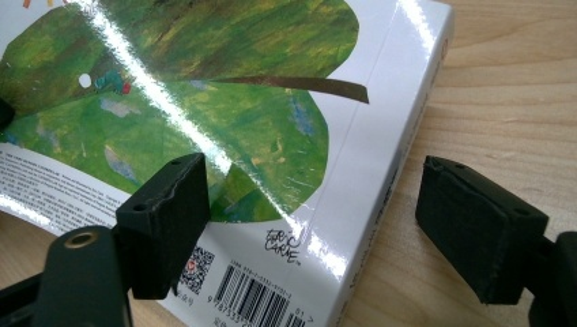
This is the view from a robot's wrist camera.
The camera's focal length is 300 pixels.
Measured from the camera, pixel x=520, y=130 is 107 millimeters away.
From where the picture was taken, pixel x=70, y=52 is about 123 millimeters away.
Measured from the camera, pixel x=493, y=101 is 116 millimeters away.
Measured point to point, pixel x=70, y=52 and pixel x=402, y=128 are 135 millimeters apart.
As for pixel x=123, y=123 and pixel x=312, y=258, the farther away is pixel x=123, y=123.
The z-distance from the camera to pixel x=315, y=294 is 80 millimeters.
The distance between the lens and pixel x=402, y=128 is 84 millimeters.
